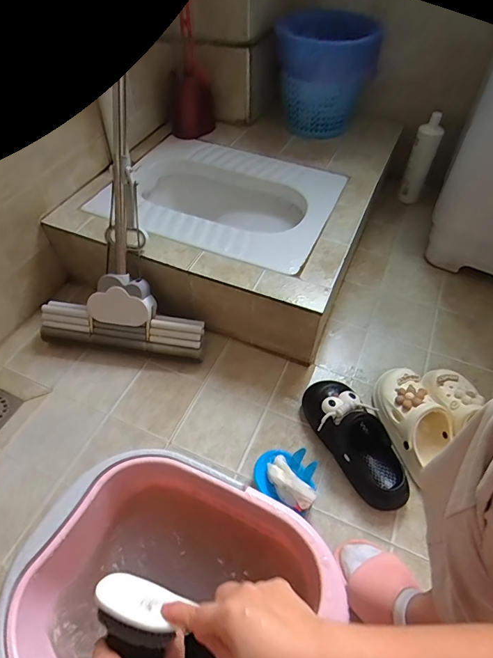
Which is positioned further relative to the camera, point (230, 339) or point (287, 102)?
point (287, 102)

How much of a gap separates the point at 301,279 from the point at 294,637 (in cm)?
64.4

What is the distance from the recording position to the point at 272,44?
120.4cm

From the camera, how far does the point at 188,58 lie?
1.143m

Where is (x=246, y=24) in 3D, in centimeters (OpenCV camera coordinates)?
(0.1, -87.0, 110.8)

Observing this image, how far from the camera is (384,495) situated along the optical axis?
70.6 cm

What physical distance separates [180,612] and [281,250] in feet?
2.390

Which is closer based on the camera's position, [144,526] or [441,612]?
[441,612]

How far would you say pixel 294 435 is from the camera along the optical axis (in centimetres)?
81.6

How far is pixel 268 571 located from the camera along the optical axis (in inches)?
22.00

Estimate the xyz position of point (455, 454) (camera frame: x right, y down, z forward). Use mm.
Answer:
(256, 154, 485)

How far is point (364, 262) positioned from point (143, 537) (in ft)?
3.018

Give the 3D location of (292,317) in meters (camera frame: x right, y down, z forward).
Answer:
(0.097, -0.025, 0.820)

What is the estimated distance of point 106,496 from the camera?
60.2cm

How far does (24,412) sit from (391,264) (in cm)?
101.8

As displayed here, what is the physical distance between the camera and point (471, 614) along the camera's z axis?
430 millimetres

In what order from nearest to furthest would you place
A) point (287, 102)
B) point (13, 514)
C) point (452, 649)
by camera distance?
point (452, 649), point (13, 514), point (287, 102)

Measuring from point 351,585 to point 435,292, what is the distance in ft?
2.426

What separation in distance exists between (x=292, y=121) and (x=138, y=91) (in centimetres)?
48.9

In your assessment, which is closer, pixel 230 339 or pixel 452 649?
pixel 452 649

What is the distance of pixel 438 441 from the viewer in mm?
770

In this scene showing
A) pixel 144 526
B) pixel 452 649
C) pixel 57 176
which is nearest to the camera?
pixel 452 649

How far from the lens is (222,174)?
3.745 ft
